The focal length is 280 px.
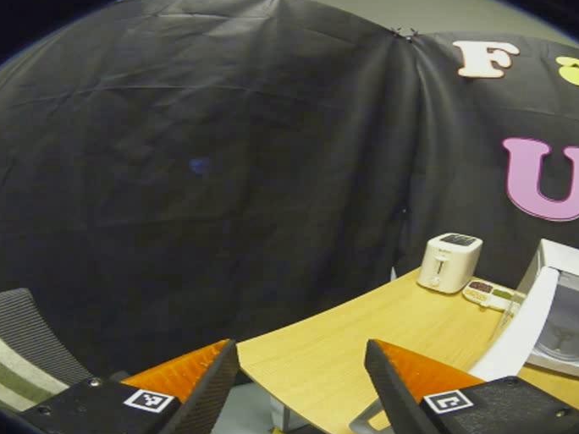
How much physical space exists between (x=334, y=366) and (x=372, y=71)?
33.24 inches

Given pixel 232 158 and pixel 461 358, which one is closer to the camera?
pixel 461 358

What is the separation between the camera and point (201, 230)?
22.06 inches

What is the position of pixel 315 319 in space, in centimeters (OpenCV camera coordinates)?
(4.7, 21.4, 46.2)

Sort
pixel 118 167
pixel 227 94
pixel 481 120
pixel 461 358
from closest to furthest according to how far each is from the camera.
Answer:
1. pixel 461 358
2. pixel 118 167
3. pixel 227 94
4. pixel 481 120

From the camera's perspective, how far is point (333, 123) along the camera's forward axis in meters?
0.661

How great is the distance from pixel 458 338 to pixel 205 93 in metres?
0.756

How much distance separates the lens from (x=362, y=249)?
82.6cm

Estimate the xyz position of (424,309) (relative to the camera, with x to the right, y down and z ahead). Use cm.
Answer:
(29.9, 22.5, 50.8)

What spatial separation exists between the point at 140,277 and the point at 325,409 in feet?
1.537

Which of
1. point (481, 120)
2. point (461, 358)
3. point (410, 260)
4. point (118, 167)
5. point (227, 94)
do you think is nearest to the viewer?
point (461, 358)

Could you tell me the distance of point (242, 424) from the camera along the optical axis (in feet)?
1.728

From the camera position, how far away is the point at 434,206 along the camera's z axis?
786 millimetres

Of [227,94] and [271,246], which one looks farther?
[271,246]

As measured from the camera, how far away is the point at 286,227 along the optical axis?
2.164 ft

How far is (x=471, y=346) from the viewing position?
14.20 inches

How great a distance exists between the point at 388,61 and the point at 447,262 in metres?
0.731

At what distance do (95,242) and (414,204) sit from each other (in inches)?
35.56

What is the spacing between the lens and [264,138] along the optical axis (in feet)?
1.924

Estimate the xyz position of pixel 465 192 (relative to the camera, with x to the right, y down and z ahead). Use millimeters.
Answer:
(549, -104, 713)

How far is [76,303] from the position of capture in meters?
0.433

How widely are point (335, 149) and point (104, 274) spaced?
64.8cm

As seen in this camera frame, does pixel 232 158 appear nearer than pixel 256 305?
Yes
